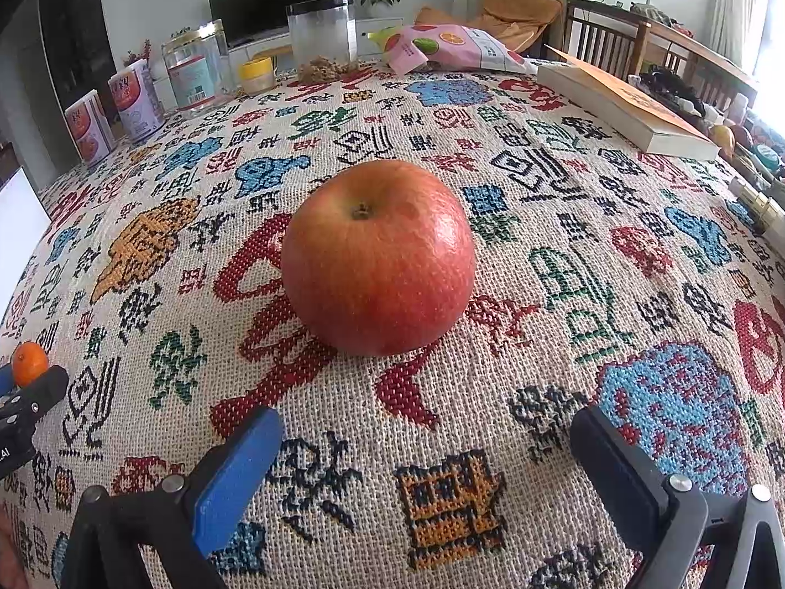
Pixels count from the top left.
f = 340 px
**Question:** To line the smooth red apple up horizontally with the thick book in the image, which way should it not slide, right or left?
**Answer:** left

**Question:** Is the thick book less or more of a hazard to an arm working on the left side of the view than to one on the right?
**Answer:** less

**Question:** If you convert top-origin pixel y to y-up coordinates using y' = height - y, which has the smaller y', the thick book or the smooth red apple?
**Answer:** the smooth red apple

